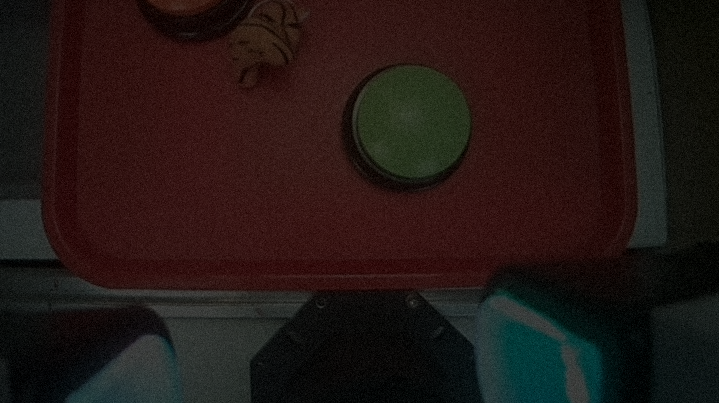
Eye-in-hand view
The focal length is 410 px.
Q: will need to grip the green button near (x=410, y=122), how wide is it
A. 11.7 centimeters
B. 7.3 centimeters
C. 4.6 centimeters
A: B
